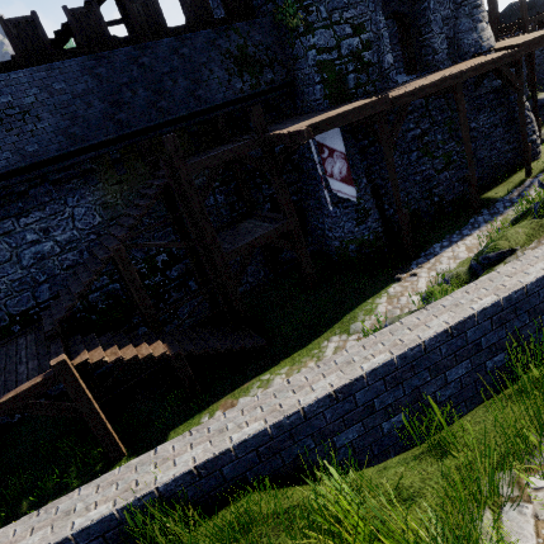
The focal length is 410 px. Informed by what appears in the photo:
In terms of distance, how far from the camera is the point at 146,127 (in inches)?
563

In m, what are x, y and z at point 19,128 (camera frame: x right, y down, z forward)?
(-7.52, -4.36, 12.64)

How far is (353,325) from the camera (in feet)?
41.3

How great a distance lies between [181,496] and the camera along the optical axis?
4141mm

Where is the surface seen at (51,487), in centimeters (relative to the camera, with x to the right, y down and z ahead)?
(-541, 531, 1119)

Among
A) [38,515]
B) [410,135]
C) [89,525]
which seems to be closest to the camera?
[89,525]

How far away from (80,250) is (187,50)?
8.06 m

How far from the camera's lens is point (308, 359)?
12.1 meters

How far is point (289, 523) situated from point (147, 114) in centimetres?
1388

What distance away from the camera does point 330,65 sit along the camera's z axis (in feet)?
49.2

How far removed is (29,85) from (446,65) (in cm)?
1635

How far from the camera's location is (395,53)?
830 inches

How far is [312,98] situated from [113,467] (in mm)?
14237

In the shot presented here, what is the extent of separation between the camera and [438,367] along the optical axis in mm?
4610

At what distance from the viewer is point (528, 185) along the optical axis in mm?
16960

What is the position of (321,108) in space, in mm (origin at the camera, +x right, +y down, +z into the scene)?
(2036, -6598, 15704)

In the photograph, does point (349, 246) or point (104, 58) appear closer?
point (104, 58)

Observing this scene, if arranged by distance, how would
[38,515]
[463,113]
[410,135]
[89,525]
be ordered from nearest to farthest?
[89,525] < [38,515] < [463,113] < [410,135]

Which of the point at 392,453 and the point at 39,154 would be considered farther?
the point at 39,154

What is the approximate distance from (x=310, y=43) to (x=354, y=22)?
2136 mm

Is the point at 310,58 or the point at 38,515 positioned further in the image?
the point at 310,58

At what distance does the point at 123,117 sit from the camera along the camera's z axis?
13.9 m

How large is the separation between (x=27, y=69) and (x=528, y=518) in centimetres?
1532
